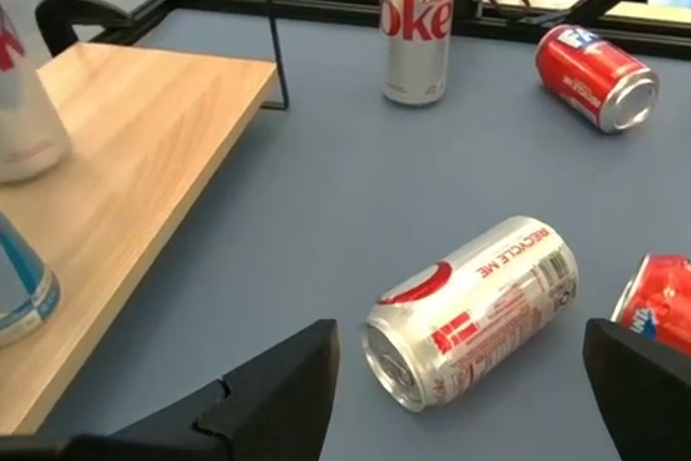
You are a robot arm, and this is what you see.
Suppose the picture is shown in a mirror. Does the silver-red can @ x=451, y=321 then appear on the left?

Yes

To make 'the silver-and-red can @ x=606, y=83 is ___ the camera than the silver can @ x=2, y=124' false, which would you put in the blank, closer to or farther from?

Closer to

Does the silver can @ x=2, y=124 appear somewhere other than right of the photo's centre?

Yes

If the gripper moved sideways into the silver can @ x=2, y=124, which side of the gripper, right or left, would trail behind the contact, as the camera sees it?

Right

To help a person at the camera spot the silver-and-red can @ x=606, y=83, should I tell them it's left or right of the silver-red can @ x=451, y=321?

Right

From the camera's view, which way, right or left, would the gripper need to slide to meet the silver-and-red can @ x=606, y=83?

Right

